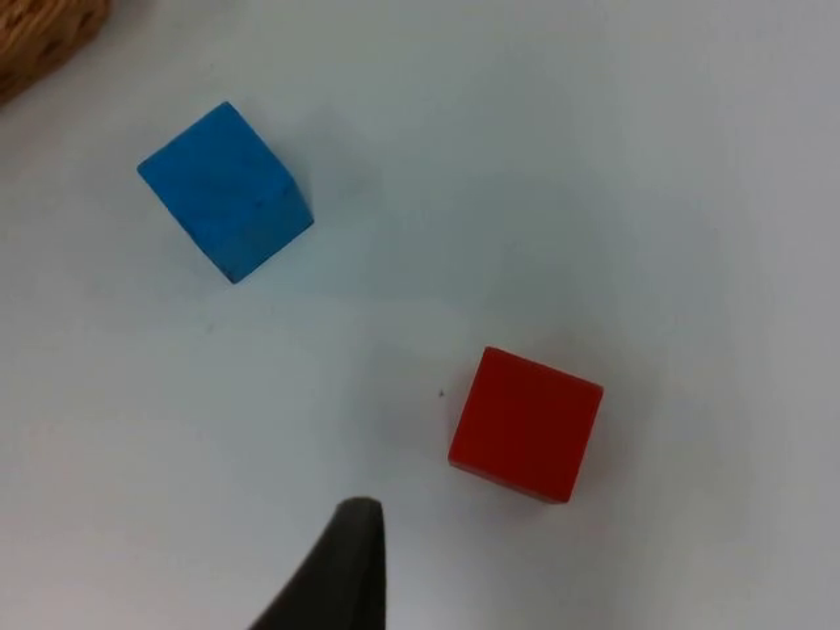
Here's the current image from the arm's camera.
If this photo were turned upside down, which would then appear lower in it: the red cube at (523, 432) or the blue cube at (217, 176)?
the blue cube
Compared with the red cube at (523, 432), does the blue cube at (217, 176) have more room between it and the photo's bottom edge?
yes
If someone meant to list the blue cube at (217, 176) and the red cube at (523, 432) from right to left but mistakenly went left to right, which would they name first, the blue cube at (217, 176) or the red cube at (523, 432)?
the blue cube
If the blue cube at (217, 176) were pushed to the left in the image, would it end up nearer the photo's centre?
no
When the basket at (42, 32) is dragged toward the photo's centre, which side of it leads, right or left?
right
